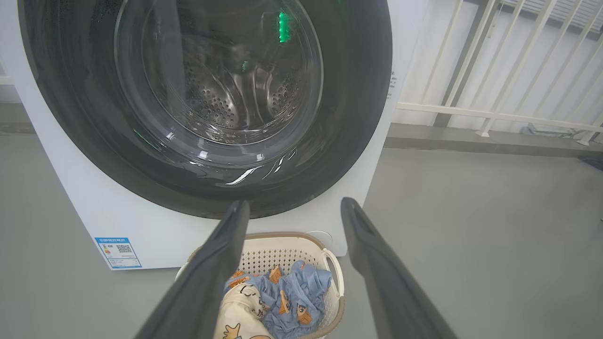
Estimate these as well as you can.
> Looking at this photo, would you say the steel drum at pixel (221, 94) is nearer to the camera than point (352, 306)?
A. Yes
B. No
A
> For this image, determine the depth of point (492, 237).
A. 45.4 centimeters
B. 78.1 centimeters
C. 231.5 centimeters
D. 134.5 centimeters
B
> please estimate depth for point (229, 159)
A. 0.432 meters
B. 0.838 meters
A
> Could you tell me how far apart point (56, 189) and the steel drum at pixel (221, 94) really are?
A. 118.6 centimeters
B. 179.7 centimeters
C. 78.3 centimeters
C
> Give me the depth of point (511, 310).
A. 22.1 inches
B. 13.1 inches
A
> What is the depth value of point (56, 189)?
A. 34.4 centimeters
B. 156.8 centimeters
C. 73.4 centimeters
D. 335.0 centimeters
C
